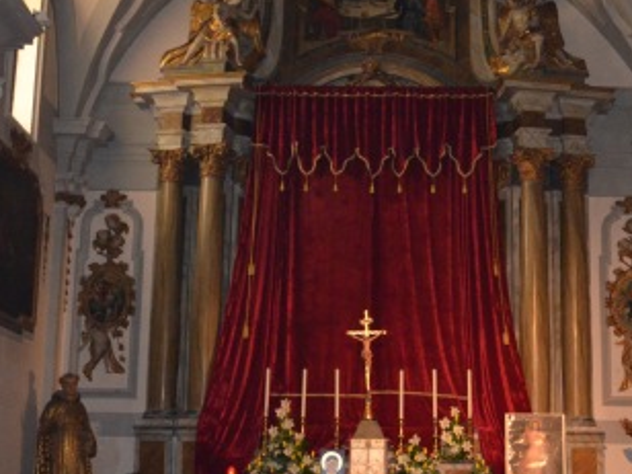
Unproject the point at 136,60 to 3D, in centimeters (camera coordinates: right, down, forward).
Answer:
(-232, -229, 1665)

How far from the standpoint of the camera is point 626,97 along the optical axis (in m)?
16.4

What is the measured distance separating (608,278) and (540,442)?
109 inches

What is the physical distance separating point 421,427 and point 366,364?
129 centimetres

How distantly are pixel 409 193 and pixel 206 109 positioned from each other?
2748 millimetres

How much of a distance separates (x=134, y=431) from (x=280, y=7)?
5.77 m

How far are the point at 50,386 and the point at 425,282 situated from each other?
4.72 m

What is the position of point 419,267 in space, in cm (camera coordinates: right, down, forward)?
(129, 38, 1584)

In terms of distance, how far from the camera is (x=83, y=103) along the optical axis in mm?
15721

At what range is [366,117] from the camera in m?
16.0

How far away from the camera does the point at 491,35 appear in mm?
16451

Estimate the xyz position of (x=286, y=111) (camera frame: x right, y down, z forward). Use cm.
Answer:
(-37, -157, 1604)

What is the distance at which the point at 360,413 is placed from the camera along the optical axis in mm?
15408

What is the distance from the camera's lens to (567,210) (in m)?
15.8

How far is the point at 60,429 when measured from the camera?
13.9m

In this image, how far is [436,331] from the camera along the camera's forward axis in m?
15.5

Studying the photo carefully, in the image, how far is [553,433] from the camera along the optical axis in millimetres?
14146

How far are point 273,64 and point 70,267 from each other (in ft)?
12.0
